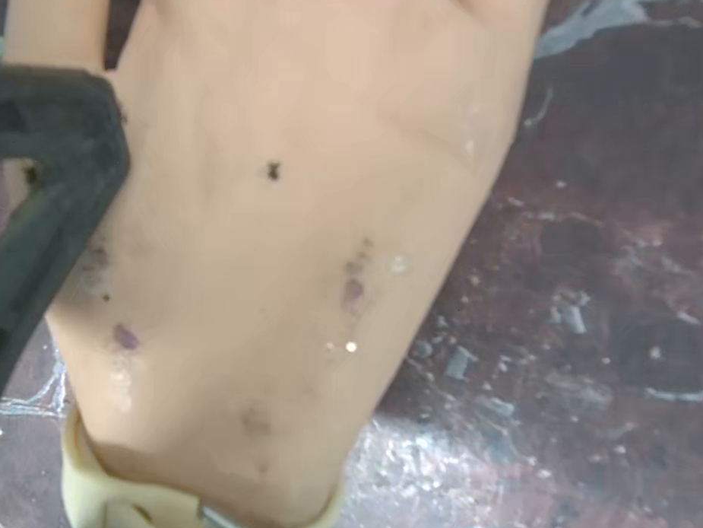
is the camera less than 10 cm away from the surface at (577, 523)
No.
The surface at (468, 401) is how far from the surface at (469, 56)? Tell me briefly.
I'd say 7.2 cm.
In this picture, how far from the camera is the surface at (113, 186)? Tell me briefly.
The surface at (113, 186) sits about 7.4 cm away.
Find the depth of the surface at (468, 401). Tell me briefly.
About 13.0 cm.
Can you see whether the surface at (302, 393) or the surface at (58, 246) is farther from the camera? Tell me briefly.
That would be the surface at (302, 393).
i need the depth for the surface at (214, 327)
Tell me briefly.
About 8.2 cm from the camera.
